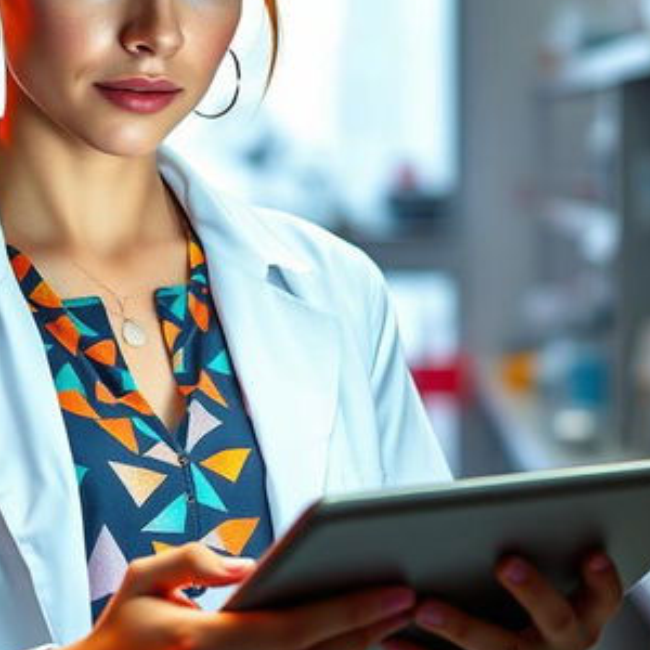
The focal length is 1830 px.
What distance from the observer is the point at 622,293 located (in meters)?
4.00

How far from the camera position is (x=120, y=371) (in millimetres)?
1272

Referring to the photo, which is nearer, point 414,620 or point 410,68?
point 414,620

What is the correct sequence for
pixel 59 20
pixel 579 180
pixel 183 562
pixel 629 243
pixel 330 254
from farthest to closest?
1. pixel 579 180
2. pixel 629 243
3. pixel 330 254
4. pixel 59 20
5. pixel 183 562

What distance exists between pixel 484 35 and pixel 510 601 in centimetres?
492

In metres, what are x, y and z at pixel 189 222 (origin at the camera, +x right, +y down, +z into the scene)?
(-0.11, -0.08, 1.42)

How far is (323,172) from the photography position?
5974 millimetres

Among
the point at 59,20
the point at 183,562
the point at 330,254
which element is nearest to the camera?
the point at 183,562

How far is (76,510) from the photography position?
3.87 feet

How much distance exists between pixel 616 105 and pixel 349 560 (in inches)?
126

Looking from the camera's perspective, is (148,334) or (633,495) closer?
(633,495)

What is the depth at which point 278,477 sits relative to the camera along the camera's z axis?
125 cm

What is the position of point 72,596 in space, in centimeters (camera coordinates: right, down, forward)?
(-16, 18, 117)

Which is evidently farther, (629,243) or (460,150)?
(460,150)

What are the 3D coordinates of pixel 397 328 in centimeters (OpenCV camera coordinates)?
(6, 0, 146)

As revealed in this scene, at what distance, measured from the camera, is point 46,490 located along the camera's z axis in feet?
3.85

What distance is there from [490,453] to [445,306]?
50 cm

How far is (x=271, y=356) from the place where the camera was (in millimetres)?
1309

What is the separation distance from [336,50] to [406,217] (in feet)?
1.99

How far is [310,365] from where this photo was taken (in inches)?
51.9

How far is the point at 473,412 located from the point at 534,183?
761mm

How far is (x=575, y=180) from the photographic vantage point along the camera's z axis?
5.77 metres

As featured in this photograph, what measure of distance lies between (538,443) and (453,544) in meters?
3.27
